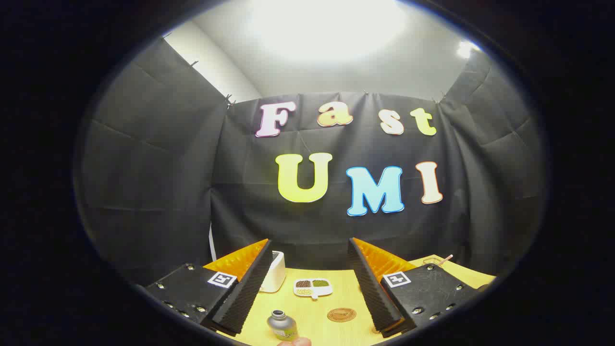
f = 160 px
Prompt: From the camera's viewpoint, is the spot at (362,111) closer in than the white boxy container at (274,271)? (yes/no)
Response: no

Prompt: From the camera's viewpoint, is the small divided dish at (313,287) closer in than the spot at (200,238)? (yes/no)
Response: yes

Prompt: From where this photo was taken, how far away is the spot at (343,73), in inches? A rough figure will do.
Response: around 67 in

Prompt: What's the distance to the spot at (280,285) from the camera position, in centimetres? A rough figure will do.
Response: around 48 cm

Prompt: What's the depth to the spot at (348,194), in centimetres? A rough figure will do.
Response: around 81 cm

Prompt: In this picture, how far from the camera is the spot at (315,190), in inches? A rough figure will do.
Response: around 32 in

